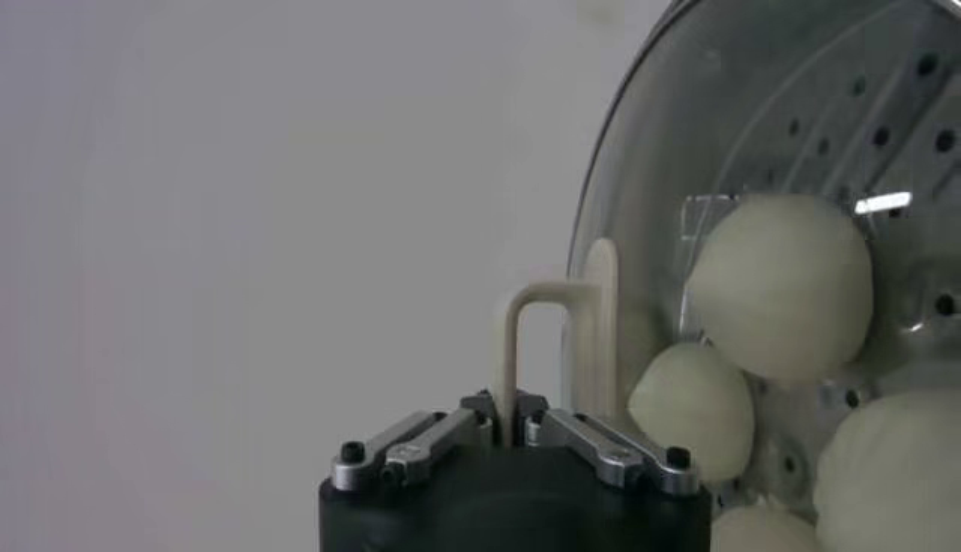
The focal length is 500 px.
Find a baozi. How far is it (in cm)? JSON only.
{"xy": [781, 285], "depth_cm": 18.0}
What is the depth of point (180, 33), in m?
0.508
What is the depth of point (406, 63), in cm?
51.3
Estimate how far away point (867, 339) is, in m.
0.184
